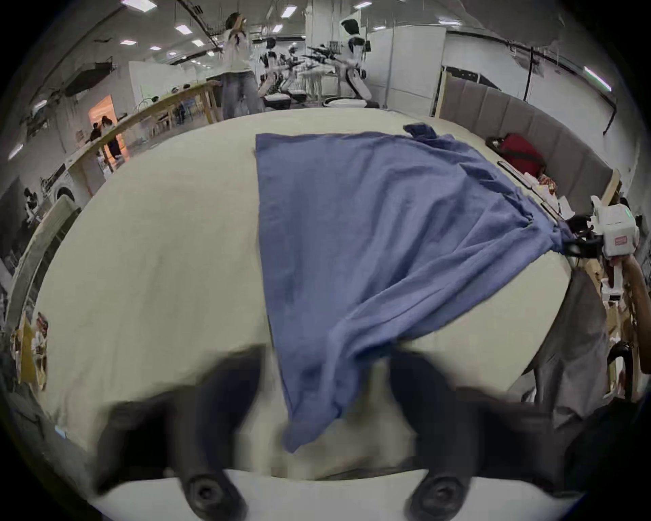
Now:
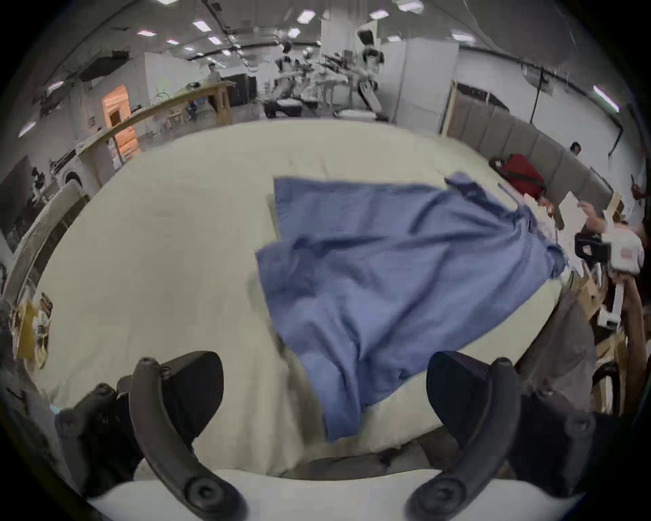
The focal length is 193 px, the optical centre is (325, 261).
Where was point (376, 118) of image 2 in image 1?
[367, 105]
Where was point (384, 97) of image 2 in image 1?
[373, 84]
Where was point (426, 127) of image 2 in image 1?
[418, 112]
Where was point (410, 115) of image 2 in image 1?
[401, 101]
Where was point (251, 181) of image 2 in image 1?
[238, 170]
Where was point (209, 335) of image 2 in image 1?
[193, 344]
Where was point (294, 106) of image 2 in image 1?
[282, 100]
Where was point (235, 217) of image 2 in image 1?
[220, 208]
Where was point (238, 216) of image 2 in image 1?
[224, 206]
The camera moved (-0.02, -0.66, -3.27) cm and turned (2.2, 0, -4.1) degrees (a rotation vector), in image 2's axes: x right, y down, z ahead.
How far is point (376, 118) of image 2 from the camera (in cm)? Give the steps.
In image 1: (367, 105)
Lens distortion: too large to triangulate
Estimated depth: about 196.8 cm
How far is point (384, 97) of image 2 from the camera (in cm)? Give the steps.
In image 1: (373, 84)
Lens distortion: too large to triangulate
Estimated depth: about 265.4 cm
